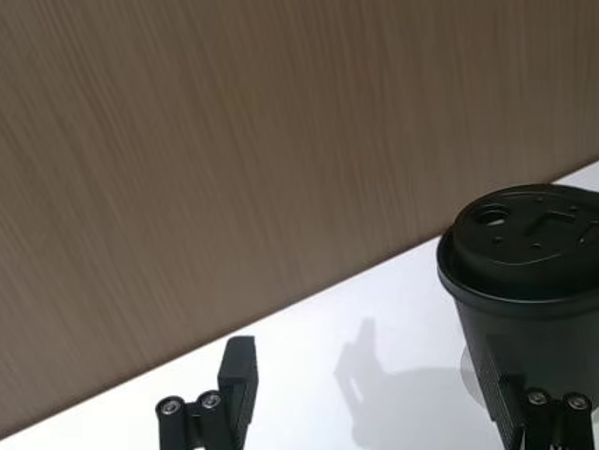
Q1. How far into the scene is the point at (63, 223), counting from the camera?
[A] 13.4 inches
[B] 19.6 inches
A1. A

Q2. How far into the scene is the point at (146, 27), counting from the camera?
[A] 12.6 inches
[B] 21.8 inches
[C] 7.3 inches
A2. A

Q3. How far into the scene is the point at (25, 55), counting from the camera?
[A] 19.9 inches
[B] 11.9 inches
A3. B

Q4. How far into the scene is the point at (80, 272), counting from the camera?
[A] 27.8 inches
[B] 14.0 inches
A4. B

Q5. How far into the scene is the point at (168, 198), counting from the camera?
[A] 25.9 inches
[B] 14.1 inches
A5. B

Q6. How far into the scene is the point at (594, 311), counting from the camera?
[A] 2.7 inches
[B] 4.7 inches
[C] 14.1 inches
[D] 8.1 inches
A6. D

